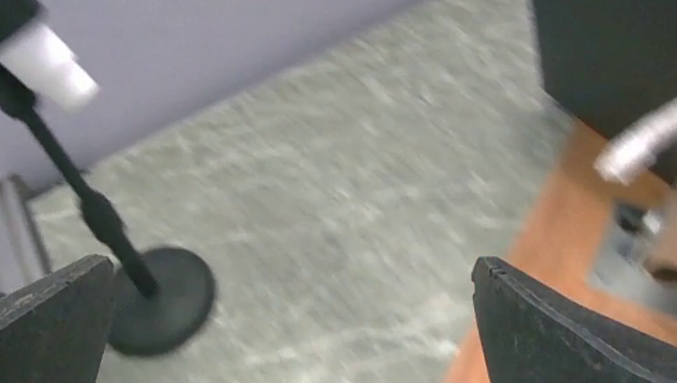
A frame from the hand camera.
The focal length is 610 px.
### How far away does point [365, 363] sit from the point where this was shot?
49.7 cm

### Does point [185, 114] or point [627, 190] sit farther from the camera?
point [185, 114]

### Range to point [542, 244]?
53.6 cm

### checking depth order, point [511, 37] or point [612, 304] nearer the camera?
point [612, 304]

### Can you tell if point [24, 73] is more than 40 cm away from the camera? Return a boolean.
false

### Roughly how far is point [612, 304] from point [365, 363] in the actual scene?
20.3 cm

